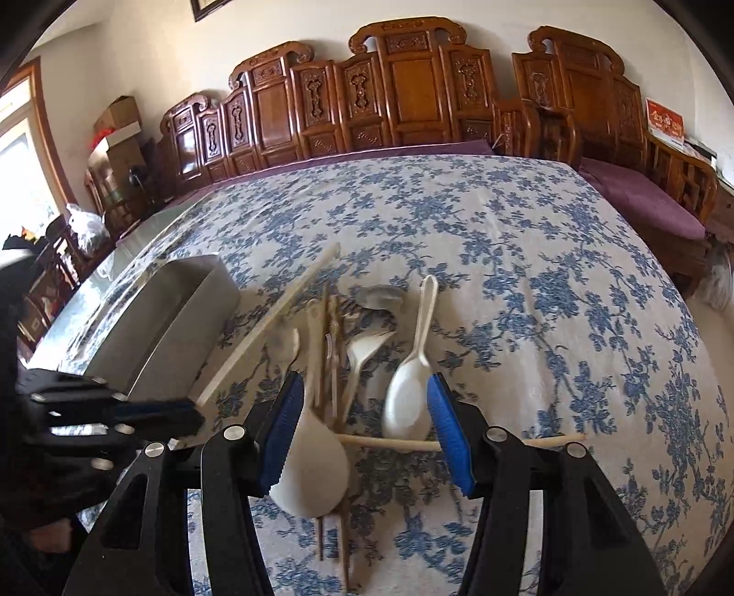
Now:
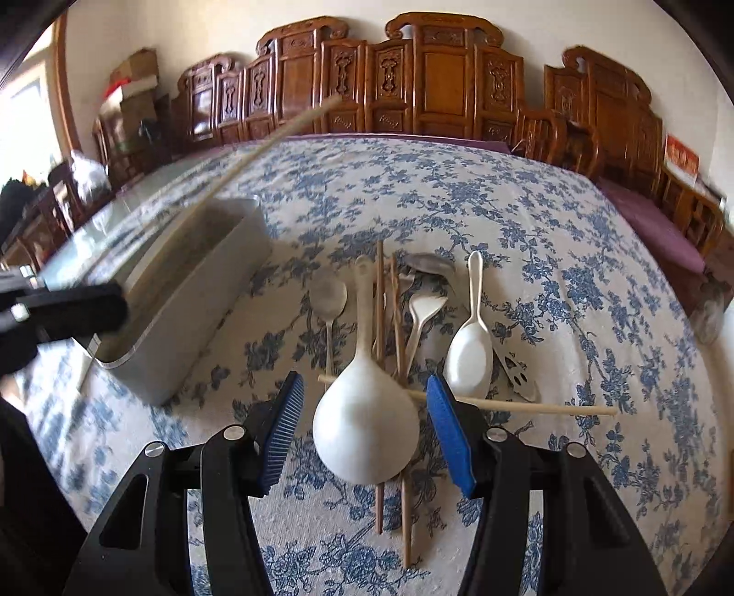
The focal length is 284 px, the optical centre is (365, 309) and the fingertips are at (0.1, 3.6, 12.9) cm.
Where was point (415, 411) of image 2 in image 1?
[345, 456]
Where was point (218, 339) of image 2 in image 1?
[195, 389]
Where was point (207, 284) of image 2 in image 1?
[183, 339]
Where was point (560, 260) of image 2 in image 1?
[529, 266]
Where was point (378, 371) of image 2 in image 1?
[308, 419]
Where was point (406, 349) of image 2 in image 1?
[343, 394]
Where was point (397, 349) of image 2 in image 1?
[334, 395]
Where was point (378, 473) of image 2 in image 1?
[311, 510]
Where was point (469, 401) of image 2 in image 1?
[401, 445]
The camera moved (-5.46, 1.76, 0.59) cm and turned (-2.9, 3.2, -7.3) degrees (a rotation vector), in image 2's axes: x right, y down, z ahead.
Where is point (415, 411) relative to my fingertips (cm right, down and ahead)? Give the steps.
Match in image 1: (345, 456)
Lens distortion: too large to triangulate
Depth ≈ 13.7 cm
Right of the camera ≈ 2.6 cm
Down from the camera ≈ 5.2 cm
Offset = (right, down, depth) − fingertips = (2.6, 5.2, 13.7) − (0.1, 3.6, 12.9) = (2.5, 1.6, 0.8) cm
Is that point where the fingertips would close? maybe
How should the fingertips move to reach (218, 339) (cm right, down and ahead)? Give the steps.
Match in image 1: (195, 389)
Lens distortion: too large to triangulate
Depth ≈ 20.1 cm
Right of the camera ≈ -11.6 cm
Down from the camera ≈ 2.3 cm
Offset = (right, down, depth) − fingertips = (-11.6, 2.3, 20.1) − (0.1, 3.6, 12.9) = (-11.7, -1.3, 7.2) cm
Is that point where the fingertips would close? no
